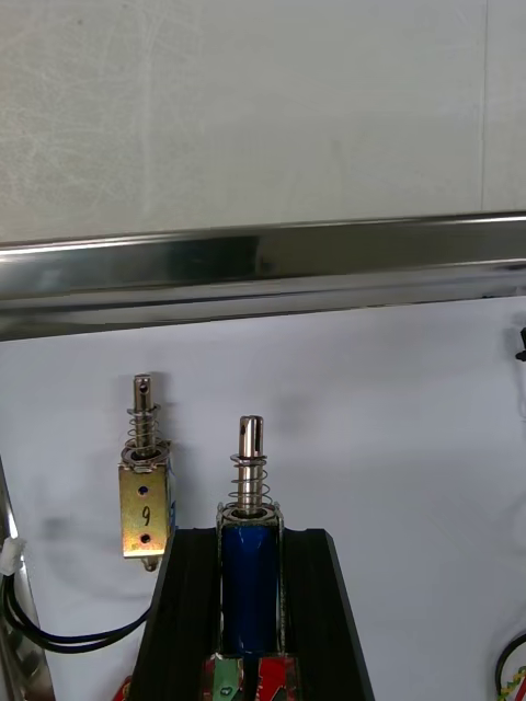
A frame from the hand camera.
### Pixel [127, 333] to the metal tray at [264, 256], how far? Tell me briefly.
Approximately 5.1 cm.

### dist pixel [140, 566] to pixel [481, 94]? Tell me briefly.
roughly 17.8 cm

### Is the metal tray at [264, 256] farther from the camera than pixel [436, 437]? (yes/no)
No.

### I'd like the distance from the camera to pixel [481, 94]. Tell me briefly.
The depth is 12.3 cm.

